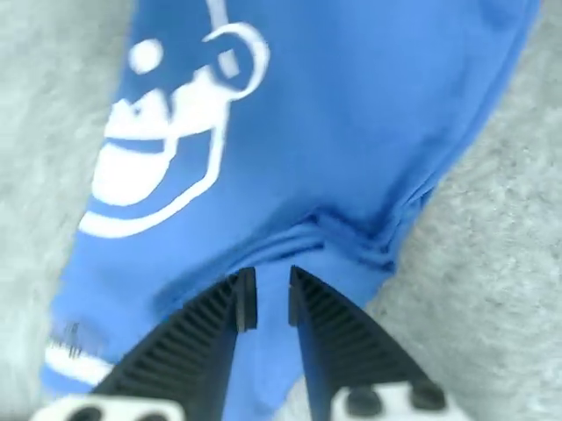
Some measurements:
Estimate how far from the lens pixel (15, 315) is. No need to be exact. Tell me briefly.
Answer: I'd estimate 0.21 m.
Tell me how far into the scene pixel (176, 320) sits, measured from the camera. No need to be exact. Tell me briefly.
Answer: Depth: 0.10 m.
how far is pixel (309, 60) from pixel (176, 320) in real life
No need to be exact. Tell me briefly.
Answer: About 0.12 m apart.
